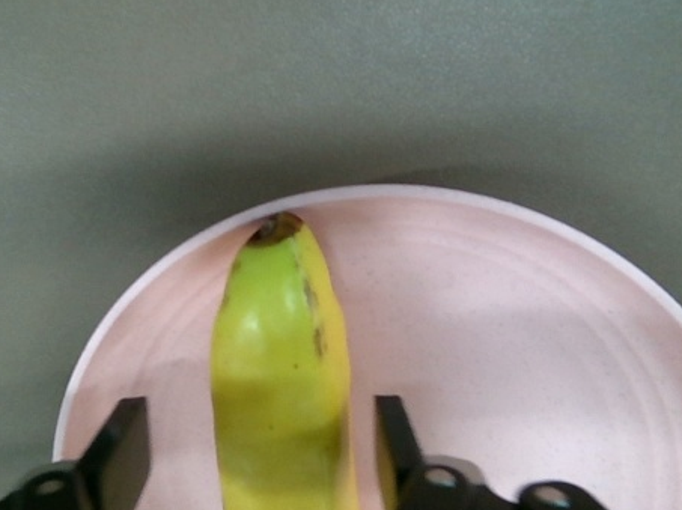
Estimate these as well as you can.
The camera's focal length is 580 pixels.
Query: Report the horizontal and vertical correction that brings the gripper in line with the pink plate at 536,343. Answer in a sentence.
Result: You point straight at the pink plate at 536,343 after moving 8.0 cm right and 2.1 cm up.
Query: up or down in the cam view to aim at the banana at 282,411
Answer in a sentence.
Result: To aim directly at the banana at 282,411, the end effector must shift, in its own camera frame, up.
Query: Is the banana at 282,411 left or right of the gripper, and by how much? Answer in a sentence.
Result: The left-right offset of the banana at 282,411 with respect to the end effector is 0.7 cm right.
Query: tcp to the pink plate at 536,343 along the approach axis, how far
Answer in a sentence.
Result: Moving straight along its axis, the tool tip reaches the level of the pink plate at 536,343 after 0.5 cm.
